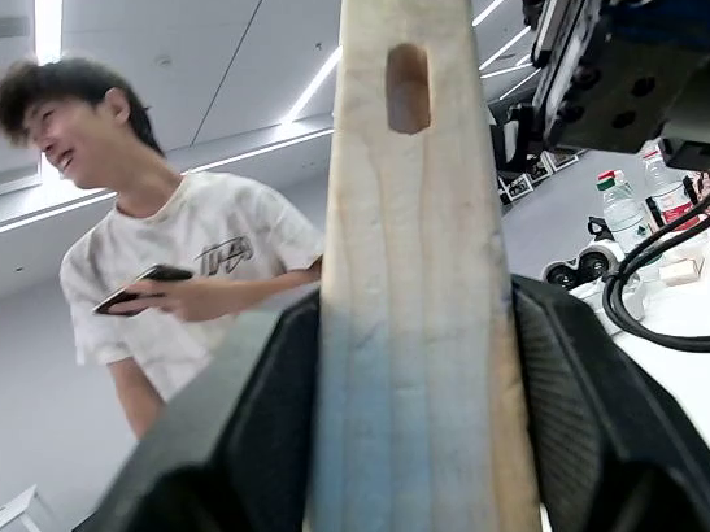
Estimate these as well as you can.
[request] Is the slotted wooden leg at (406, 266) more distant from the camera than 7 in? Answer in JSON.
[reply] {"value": false}
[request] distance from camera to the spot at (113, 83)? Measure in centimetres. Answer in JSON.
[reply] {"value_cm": 85.7}
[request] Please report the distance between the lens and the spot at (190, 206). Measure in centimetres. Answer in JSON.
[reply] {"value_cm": 88.0}
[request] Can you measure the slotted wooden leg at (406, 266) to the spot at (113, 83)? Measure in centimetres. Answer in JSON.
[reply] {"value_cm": 99.4}
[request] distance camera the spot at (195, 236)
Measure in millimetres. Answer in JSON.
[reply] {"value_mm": 867}
